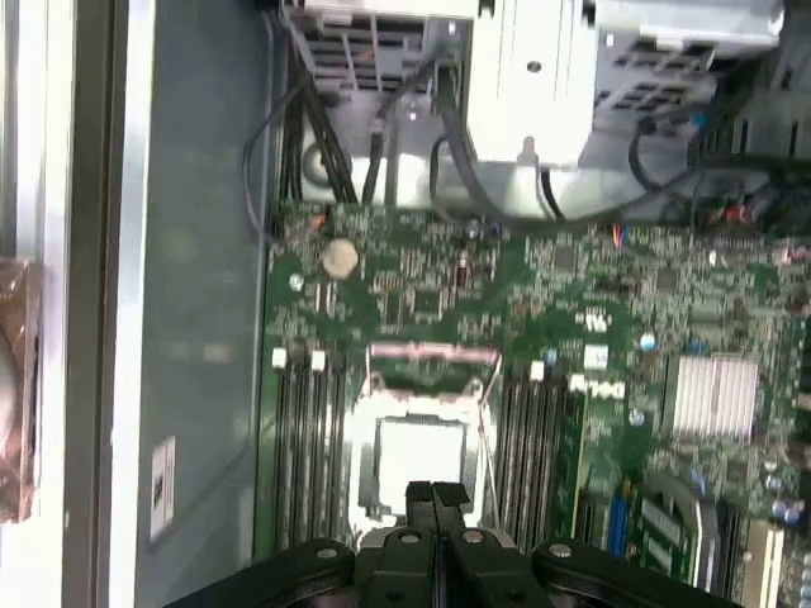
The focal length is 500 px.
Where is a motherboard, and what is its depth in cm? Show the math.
Location: (601, 379)
Edges: (530, 550), (553, 225)
Span in pixels = sqrt((553 - 530)**2 + (550 - 225)**2) = 326 px
Actual span ~ 18.6 cm
Depth = focal length * actual span / span in pixels = 500 * 18.6 / 326 = 28.5 cm
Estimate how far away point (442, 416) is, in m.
0.28
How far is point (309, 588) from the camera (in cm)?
9.7
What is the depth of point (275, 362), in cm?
26.4
